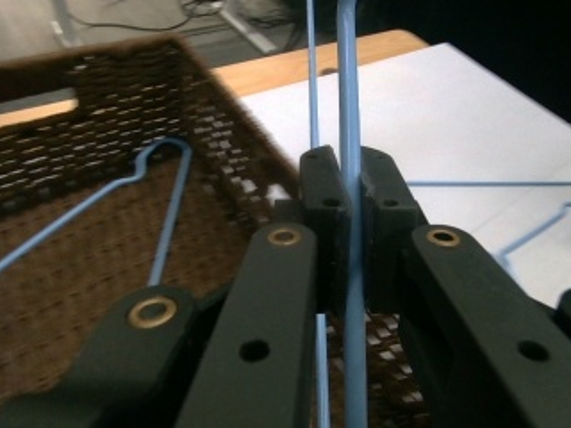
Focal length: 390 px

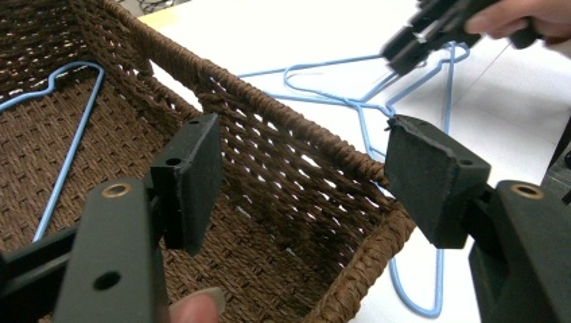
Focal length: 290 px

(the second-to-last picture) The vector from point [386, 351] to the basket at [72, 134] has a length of 0.302 metres.
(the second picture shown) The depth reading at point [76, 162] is 0.260 metres.
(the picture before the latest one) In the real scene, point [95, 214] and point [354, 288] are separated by 0.307 metres, point to point.
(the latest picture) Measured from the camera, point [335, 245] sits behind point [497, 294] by 0.110 metres.
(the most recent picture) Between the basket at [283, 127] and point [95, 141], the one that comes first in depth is the basket at [283, 127].
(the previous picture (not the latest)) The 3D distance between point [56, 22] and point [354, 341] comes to 2.057 metres.
